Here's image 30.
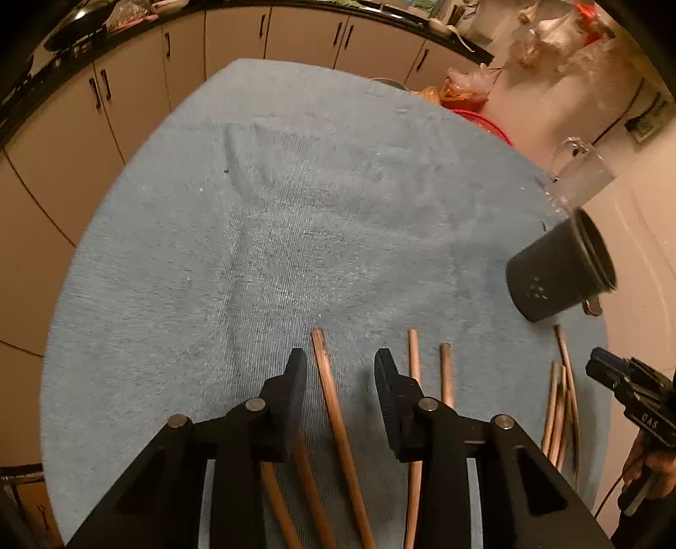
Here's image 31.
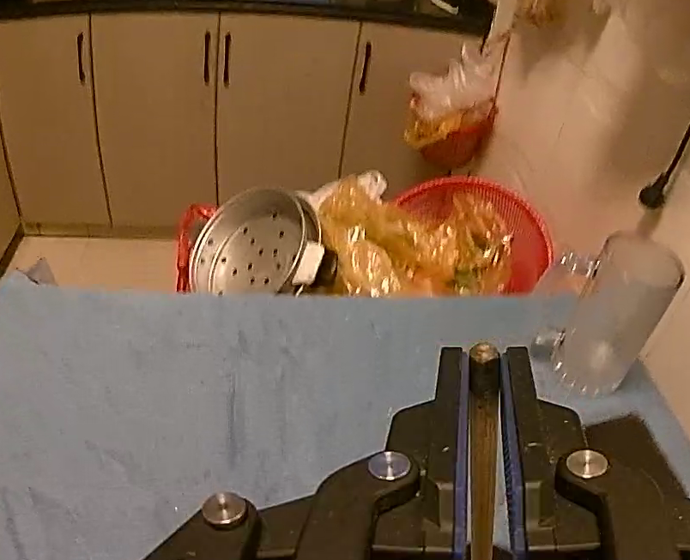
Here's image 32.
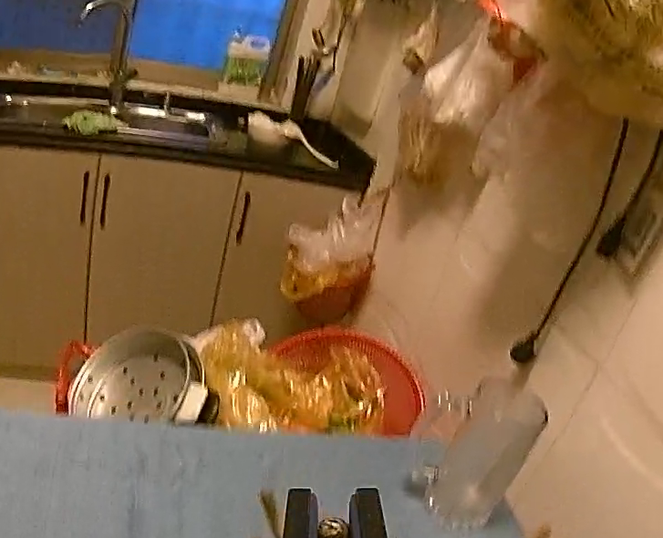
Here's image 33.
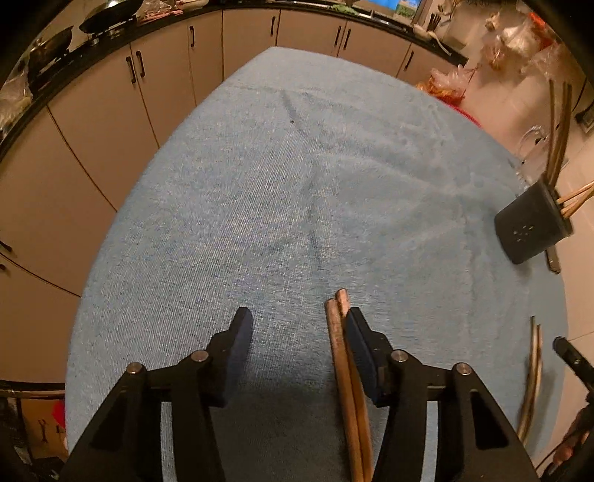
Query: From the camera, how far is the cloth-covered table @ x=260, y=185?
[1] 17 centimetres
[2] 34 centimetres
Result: 1
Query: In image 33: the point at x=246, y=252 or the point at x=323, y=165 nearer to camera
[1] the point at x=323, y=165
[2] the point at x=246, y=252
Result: 2
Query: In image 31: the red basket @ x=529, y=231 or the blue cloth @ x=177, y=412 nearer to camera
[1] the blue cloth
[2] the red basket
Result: 1
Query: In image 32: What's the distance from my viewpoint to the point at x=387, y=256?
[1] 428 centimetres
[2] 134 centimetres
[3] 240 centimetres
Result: 2
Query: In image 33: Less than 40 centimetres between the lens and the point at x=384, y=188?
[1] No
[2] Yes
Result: 2
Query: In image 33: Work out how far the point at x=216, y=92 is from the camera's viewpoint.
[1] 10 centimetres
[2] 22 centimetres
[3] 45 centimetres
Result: 2
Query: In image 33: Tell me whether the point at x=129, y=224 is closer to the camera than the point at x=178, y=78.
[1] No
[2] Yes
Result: 2
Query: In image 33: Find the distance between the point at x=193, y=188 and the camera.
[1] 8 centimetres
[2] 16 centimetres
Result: 2
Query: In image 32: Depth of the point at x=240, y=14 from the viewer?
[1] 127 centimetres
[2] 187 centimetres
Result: 2
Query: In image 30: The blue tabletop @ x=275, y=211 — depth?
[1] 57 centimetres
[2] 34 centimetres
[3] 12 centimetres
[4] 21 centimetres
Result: 4
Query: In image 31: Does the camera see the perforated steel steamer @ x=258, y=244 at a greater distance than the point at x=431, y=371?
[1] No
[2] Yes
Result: 2
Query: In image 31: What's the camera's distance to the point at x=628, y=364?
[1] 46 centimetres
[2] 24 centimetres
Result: 1
